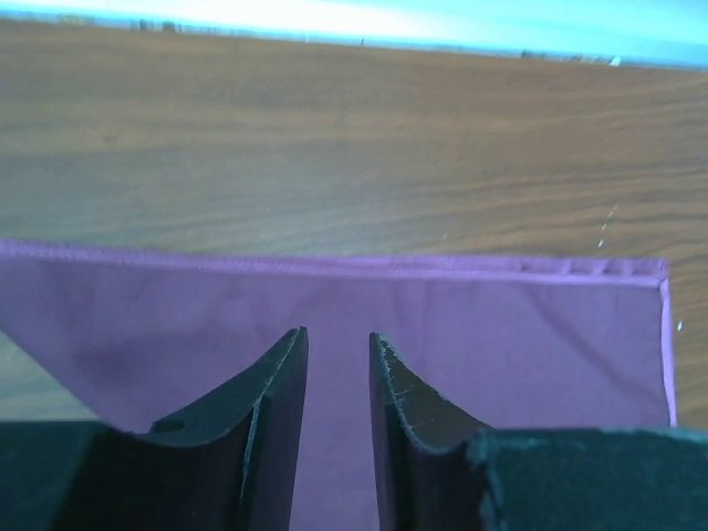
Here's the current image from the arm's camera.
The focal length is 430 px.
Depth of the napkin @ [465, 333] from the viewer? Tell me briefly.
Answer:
It's roughly 28.1 cm from the lens.
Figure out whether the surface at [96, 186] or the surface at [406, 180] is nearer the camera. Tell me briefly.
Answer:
The surface at [96, 186] is nearer.
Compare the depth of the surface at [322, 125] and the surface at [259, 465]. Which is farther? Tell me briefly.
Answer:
Probably the surface at [322, 125].
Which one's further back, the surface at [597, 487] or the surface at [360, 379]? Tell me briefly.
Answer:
The surface at [360, 379] is farther.
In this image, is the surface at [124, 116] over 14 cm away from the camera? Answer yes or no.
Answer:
Yes
